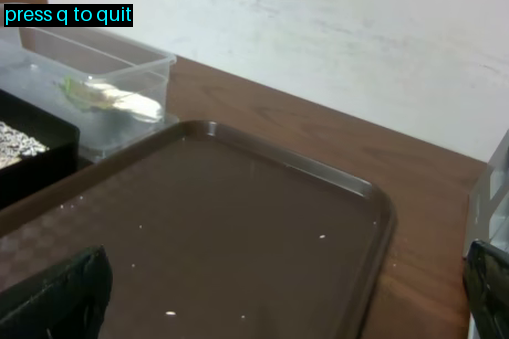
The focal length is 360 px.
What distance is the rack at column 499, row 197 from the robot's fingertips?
31.4 cm
